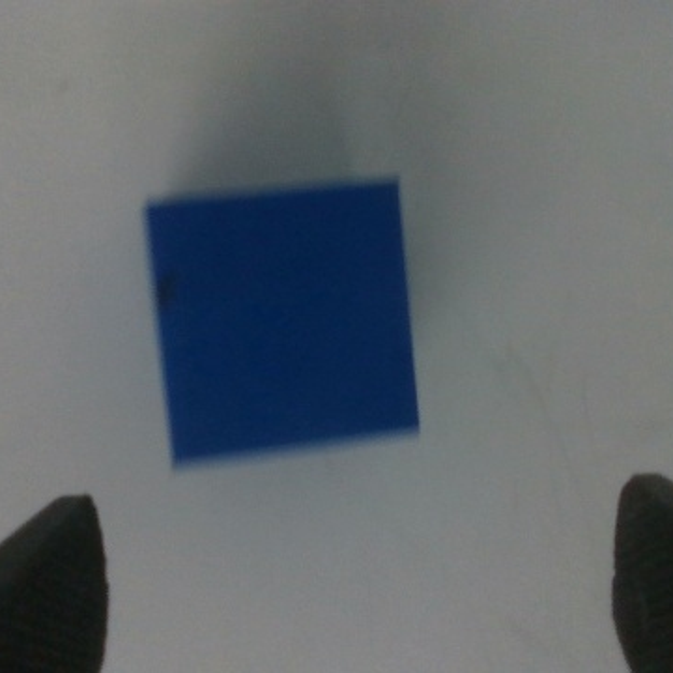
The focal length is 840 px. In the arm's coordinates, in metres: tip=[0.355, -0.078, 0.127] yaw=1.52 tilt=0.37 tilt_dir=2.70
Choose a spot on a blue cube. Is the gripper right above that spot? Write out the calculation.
Blue cube: pixel (279, 270)
Where the gripper would land: (304, 437)
Gap right in the picture ≈ -0.008 m
Gap up in the picture ≈ 0.041 m
Picture right, in the arm's axes = (cos(yaw), sin(yaw)) = (cos(1.52), sin(1.52)) = (0.051, 0.999)
Picture up, in the arm's axes = (-sin(yaw), cos(yaw)) = (-0.999, 0.051)
Move = gap right × picture right + gap up × picture up = -0.008 × (0.051, 0.999) + 0.041 × (-0.999, 0.051) = (-0.041, -0.006) m
Target = tip + move = (0.355, -0.078) + (-0.041, -0.006) = (0.314, -0.084) m
Distance to move = √((-0.041)² + (-0.006)²) = 0.041 m
Lined up (within 0.02 m)? 0.041 ≥ 0.02, so no
